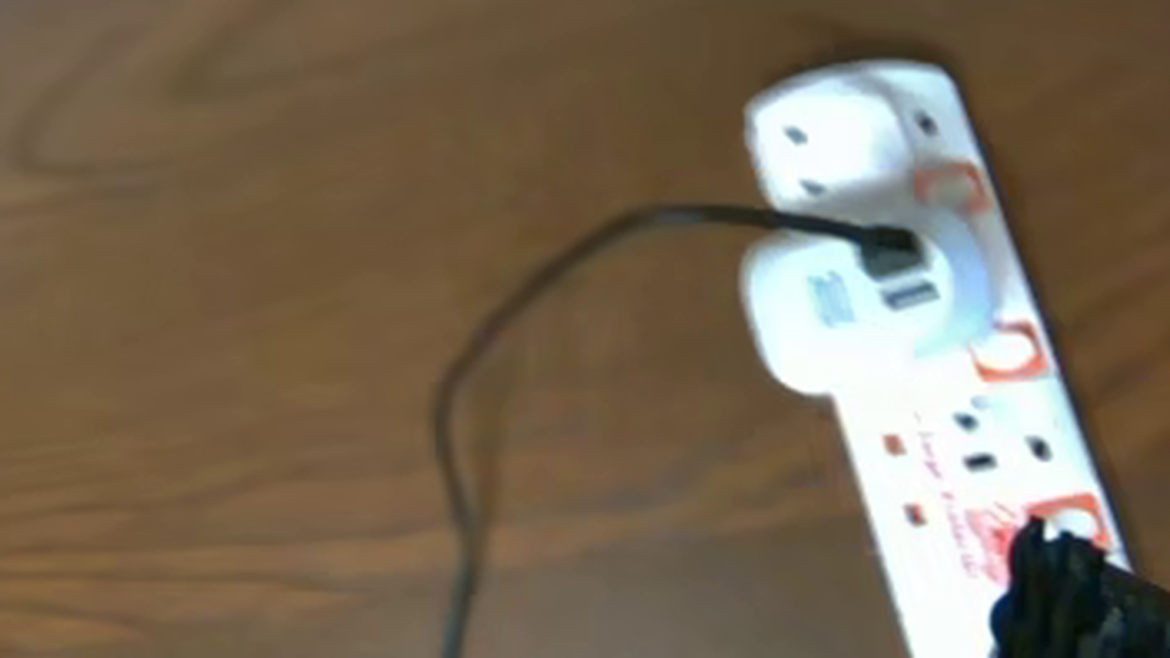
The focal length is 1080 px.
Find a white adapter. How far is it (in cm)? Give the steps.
Position in the image: (912, 337)
Endpoints: (838, 414), (1047, 337)
Apparent span = √((1047 - 838)² + (414 - 337)²) = 223 px
True span ≈ 6.6 cm
Depth = focal length × true span / apparent span = 1080 × 6.6 / 223 = 32.0 cm
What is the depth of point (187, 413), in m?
0.48
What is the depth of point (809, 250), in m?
0.33
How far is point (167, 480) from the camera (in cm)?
47.7
